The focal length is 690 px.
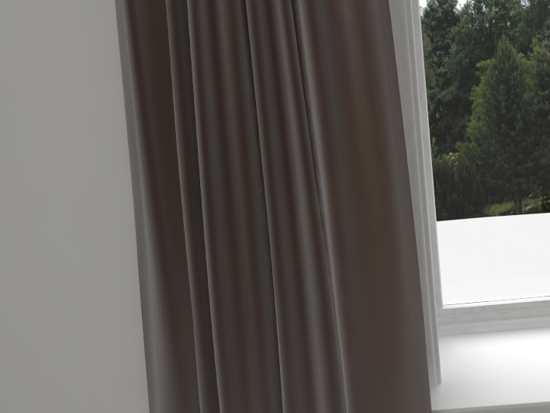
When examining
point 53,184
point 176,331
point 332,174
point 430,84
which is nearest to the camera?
point 332,174

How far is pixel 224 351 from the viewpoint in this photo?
121 cm

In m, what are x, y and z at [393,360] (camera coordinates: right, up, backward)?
(0.21, -0.27, -1.20)

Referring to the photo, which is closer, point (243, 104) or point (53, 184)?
point (243, 104)

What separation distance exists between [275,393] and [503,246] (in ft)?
2.37

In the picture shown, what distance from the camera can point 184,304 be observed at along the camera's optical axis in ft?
4.08

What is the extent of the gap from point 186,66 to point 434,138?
703mm

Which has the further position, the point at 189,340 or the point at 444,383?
the point at 444,383

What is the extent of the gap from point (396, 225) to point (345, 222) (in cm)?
9

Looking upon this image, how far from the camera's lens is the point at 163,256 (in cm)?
122

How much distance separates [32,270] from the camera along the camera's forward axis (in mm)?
1367

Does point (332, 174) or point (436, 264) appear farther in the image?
point (436, 264)

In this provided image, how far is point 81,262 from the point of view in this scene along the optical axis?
1.36m

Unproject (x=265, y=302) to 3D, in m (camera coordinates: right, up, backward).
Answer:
(-0.02, -0.17, -1.21)

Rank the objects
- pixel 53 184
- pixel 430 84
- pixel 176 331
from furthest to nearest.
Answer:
pixel 430 84 > pixel 53 184 > pixel 176 331

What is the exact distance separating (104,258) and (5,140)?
0.98ft

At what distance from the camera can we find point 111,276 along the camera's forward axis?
1357mm

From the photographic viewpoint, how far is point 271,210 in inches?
46.1

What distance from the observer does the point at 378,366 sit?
1.20 metres

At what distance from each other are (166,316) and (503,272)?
0.87 metres

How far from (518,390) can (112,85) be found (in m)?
0.96

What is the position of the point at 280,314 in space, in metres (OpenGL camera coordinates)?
(0.01, -0.19, -1.19)

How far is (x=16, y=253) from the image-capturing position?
1.36 m
